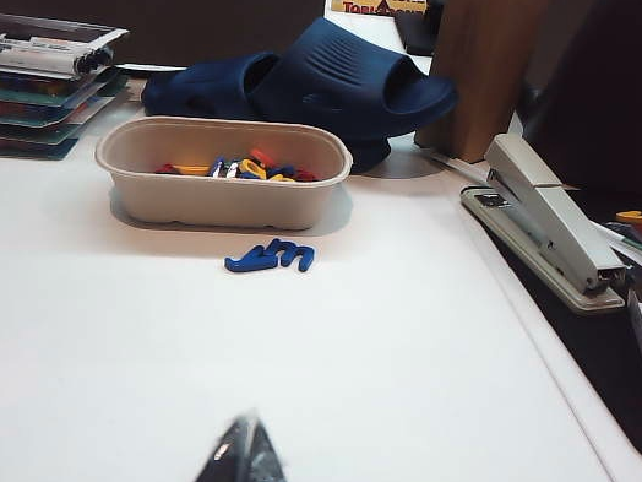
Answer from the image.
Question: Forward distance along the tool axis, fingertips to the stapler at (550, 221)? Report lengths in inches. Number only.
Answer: 10.7

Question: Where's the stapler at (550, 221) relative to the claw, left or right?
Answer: right

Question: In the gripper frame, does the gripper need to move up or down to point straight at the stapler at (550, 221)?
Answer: down

